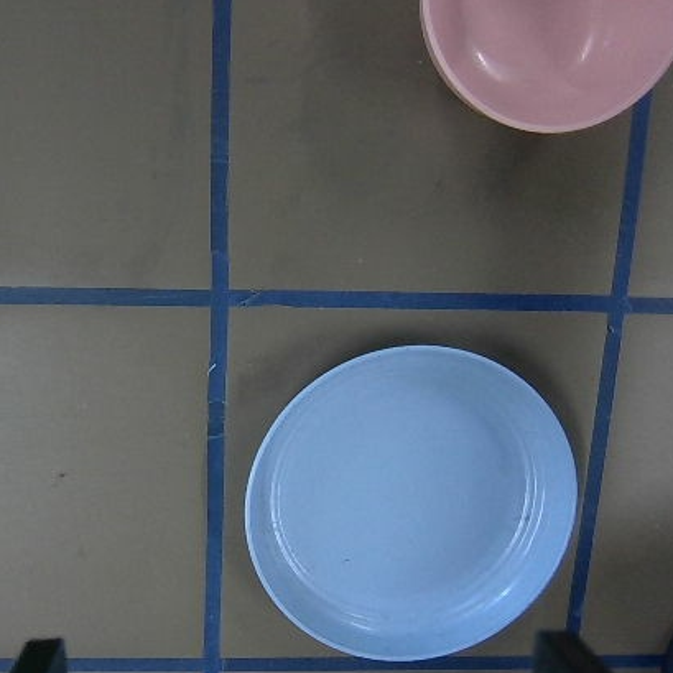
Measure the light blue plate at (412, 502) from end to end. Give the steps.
True span ≈ 20.0 cm
Edge pixels: (244, 503), (576, 503)
Span in pixels = 576 − 244 = 332 px
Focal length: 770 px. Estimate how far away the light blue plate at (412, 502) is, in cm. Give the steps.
Distance from the camera = focal length × true span ÷ span in pixels = 770 × 20.0 ÷ 332 = 46.4 cm
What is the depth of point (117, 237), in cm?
43.7
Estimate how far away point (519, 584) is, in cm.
48.0
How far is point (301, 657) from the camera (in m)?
0.503
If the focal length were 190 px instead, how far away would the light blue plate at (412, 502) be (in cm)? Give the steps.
Distance from the camera = focal length × true span ÷ span in pixels = 190 × 20.0 ÷ 332 = 11.4 cm
